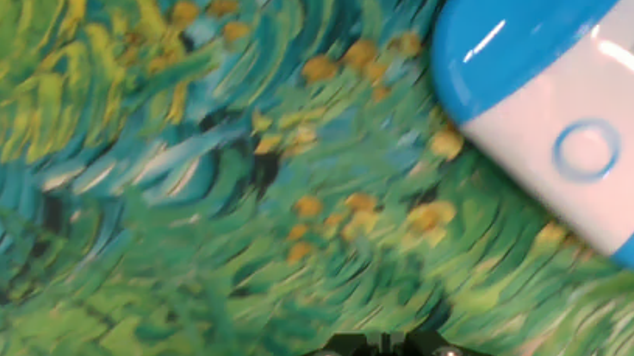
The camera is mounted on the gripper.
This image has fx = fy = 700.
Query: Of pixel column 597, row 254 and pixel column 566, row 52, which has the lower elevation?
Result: pixel column 597, row 254
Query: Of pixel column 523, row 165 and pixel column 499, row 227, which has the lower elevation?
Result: pixel column 499, row 227
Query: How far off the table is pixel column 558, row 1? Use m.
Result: 0.023
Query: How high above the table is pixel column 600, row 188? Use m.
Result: 0.025
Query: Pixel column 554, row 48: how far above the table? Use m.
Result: 0.024
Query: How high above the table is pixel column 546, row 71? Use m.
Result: 0.024
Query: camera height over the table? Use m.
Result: 0.329
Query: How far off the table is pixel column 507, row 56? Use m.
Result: 0.022
